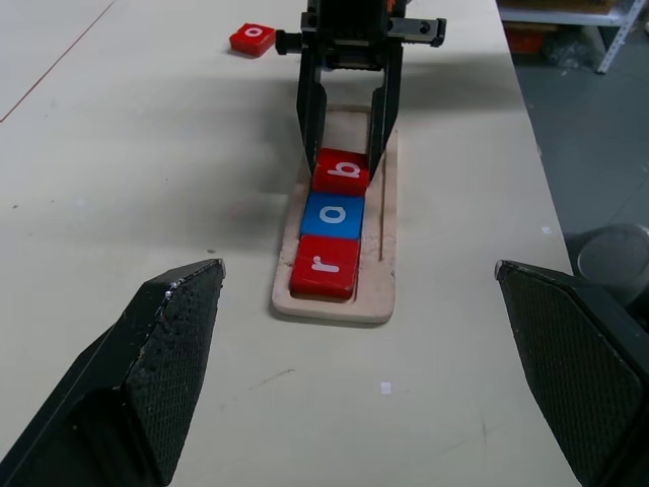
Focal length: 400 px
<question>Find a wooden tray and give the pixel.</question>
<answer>(382, 254)</answer>
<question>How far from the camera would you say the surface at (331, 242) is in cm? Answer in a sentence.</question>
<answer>The depth is 20.4cm.</answer>
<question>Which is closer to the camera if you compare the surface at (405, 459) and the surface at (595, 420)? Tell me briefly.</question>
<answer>The surface at (595, 420), it seems.</answer>
